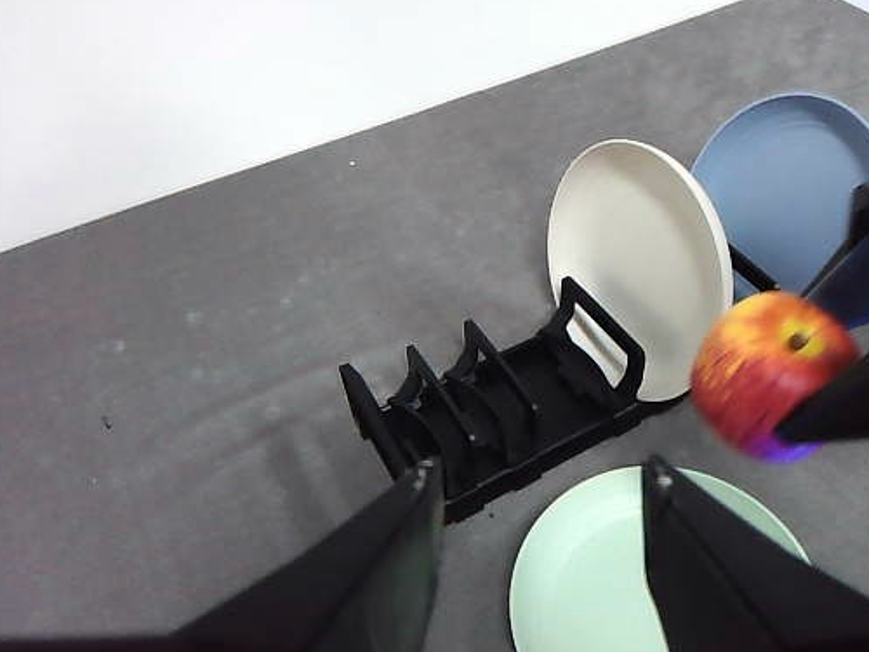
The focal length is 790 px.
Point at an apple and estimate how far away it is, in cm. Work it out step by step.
Position in the image: (776, 348)
Edge pixels: (735, 446), (803, 299)
Apparent size = √((803 − 735)² + (446 − 299)²) = 162 px
True size ≈ 7.1 cm
Distance = focal length × true size / apparent size = 790 × 7.1 / 162 = 34.6 cm
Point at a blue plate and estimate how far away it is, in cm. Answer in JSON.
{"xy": [779, 171], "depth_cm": 67.2}
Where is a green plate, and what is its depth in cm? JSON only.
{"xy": [586, 628], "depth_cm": 51.7}
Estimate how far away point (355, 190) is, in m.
0.847
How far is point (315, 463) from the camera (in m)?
0.611
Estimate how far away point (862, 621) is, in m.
0.080
